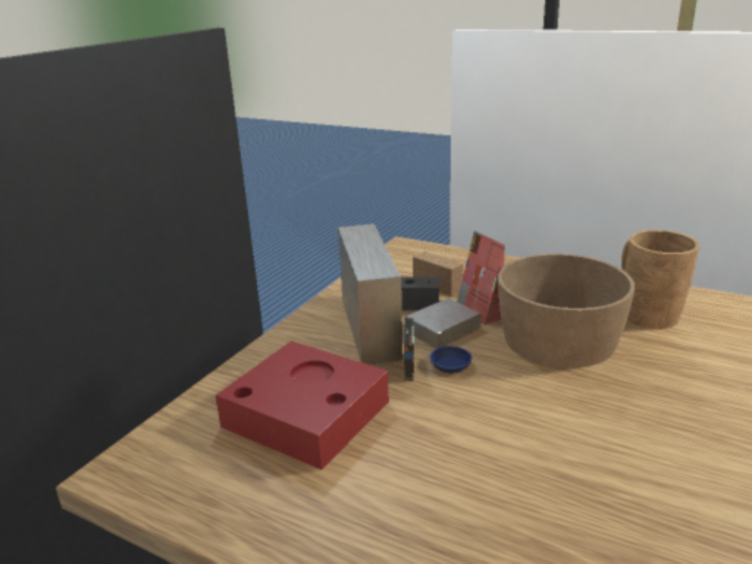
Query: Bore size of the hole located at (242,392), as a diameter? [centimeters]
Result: 2 cm
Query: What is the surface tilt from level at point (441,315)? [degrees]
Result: 0°
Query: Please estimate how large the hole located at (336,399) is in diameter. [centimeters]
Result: 2 cm
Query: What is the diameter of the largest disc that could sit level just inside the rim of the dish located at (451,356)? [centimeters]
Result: 5 cm
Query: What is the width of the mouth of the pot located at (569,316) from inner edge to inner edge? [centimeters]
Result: 16 cm
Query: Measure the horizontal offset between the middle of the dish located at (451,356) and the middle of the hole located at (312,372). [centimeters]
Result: 18 cm
